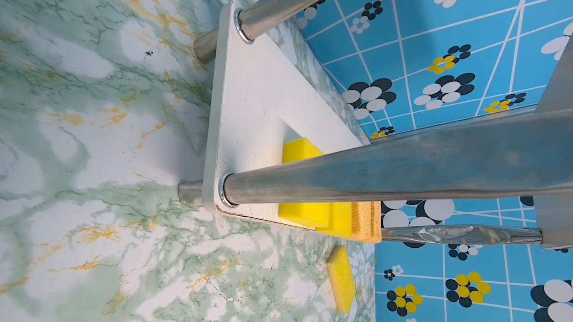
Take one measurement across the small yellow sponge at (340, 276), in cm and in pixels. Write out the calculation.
Real span: about 13.4 cm
Opposite edges: (334, 248), (349, 310)
Apparent span = sqrt((349 - 334)^2 + (310 - 248)^2) = 64 px
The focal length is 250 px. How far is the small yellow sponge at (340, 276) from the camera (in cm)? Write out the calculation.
Depth = focal length * real span / apparent span = 250 * 13.4 / 64 = 52.3 cm
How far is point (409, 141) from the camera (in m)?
0.140
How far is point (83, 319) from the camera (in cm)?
18.7
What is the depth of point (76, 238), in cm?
18.7
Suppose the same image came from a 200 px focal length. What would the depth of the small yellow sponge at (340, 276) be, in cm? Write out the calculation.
Depth = focal length * real span / apparent span = 200 * 13.4 / 64 = 41.9 cm
